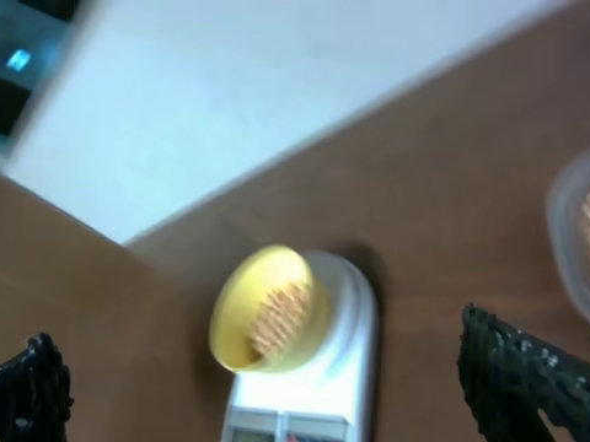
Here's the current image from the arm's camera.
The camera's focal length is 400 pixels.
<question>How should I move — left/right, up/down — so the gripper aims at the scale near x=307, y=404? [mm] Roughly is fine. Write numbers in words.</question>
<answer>Right by forty-nine millimetres, then down by two hundred eleven millimetres.</answer>
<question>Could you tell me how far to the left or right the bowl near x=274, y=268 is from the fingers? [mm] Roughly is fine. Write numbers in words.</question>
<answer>Right by twenty-four millimetres.</answer>
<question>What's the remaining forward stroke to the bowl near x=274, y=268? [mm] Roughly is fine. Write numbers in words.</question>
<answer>Two hundred sixty-eight millimetres.</answer>
